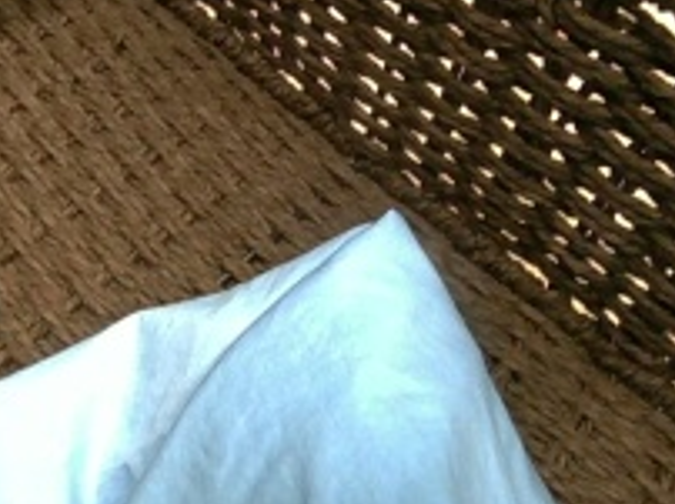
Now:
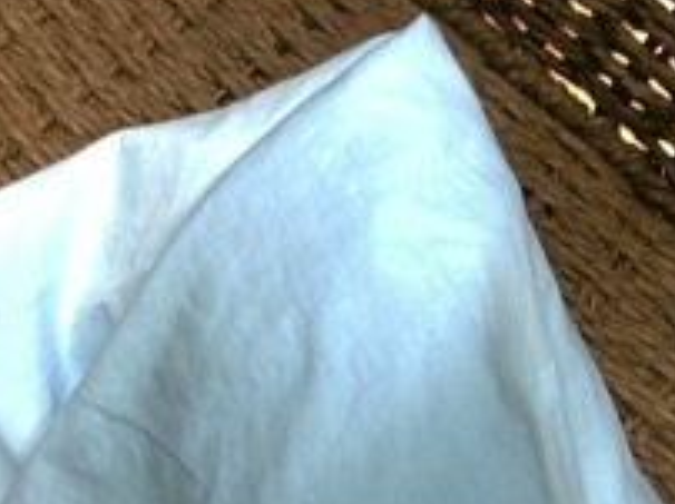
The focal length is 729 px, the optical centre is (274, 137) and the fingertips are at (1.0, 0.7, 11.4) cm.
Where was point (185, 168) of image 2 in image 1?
[197, 342]
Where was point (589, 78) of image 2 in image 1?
[539, 257]
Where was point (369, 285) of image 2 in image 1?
[352, 434]
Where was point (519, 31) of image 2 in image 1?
[477, 219]
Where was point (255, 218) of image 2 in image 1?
[257, 382]
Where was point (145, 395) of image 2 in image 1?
out of view
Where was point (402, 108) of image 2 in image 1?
[376, 287]
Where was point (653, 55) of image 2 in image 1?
[584, 237]
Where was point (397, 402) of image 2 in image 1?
out of view
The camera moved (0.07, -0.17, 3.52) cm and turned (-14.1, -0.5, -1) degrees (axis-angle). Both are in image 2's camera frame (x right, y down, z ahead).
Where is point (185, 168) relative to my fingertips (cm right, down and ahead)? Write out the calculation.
In image 1: (197, 342)
Lens distortion: small
With the camera's turn undone = (197, 342) rotated by (14.1, 0.5, 1) degrees = (204, 156)
Disparity in x = 204 - 185 = 19 px
Pixels from centre = 204 - 274 = -70 px
Depth = (focal length * move right - pixels from centre * move ahead) / disparity = (729 * 0.07 - (-70) * 3.52) / 19 = (51.03 - (-246.4)) / 19 = 297.43 / 19 = 15.7 cm
Right of the camera = (x - centre x) * depth / focal length = (185 - 274) * 15.7 / 729 = -1.9 cm
Down from the camera = (y - centre y) * depth / focal length = (168 - 137) * 15.7 / 729 = 0.7 cm
Offset = (right, down, depth) - fingertips = (-1.9, 0.7, 15.7) - (1.0, 0.7, 11.4) = (-2.9, 0.0, 4.3) cm
Between the fingers? no
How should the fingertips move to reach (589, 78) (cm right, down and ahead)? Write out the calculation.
In image 1: (539, 257)
Lens distortion: small
With the camera's turn undone = (539, 257) rotated by (14.1, 0.5, 1) degrees = (543, 81)
Disparity in x = 543 - 589 = -46 px
Pixels from centre = 543 - 274 = 269 px
Depth = (focal length * move right - pixels from centre * move ahead) / disparity = (729 * 0.07 - 269 * 3.52) / (-46) = (51.03 - 946.88) / (-46) = -895.85 / (-46) = 19.5 cm
Right of the camera = (x - centre x) * depth / focal length = (589 - 274) * 19.5 / 729 = 8.4 cm
Down from the camera = (y - centre y) * depth / focal length = (78 - 137) * 19.5 / 729 = -1.6 cm
Offset = (right, down, depth) - fingertips = (8.4, -1.6, 19.5) - (1.0, 0.7, 11.4) = (7.4, -2.3, 8.1) cm
Between the fingers? no
